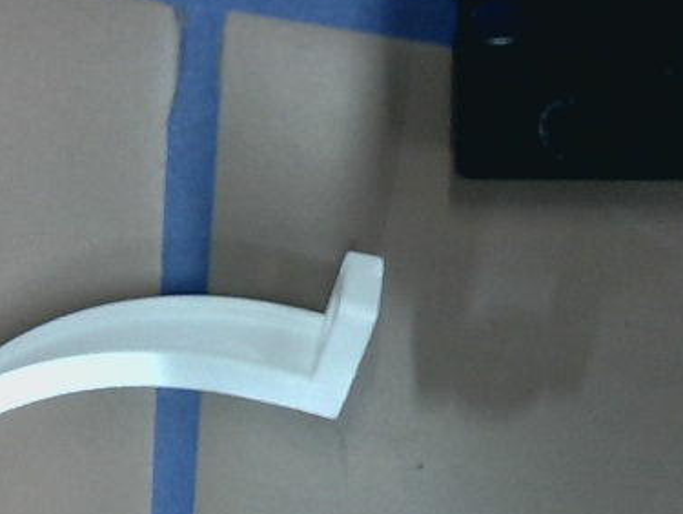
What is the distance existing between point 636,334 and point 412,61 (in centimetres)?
7.5

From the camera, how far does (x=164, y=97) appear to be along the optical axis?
169 millimetres

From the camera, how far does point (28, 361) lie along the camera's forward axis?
0.556 ft

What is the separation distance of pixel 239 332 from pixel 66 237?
0.04m

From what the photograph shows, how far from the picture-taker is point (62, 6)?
165 mm

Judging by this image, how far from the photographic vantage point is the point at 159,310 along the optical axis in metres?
0.18

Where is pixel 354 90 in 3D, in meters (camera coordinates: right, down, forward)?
(0.003, -0.032, 0.165)

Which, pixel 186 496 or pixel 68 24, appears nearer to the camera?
pixel 68 24

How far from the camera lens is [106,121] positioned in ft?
0.56

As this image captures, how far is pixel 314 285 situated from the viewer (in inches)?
7.07

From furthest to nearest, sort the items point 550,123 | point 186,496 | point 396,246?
point 186,496 > point 396,246 > point 550,123

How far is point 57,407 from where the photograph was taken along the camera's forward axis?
194 millimetres

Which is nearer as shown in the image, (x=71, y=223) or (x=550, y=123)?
(x=550, y=123)

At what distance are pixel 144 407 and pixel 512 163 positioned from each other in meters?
0.10

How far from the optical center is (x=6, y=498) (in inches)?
8.03

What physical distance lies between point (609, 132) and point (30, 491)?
0.504 ft

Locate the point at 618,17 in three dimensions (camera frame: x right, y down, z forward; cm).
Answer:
(4.9, -4.2, 14.8)

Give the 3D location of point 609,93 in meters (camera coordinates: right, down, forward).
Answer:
(0.048, -0.030, 0.152)

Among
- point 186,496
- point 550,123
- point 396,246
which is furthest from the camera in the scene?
point 186,496

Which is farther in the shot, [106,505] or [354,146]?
[106,505]

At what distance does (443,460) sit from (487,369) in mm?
25

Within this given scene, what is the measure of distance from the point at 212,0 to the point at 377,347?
0.252ft

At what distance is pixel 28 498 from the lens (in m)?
0.20
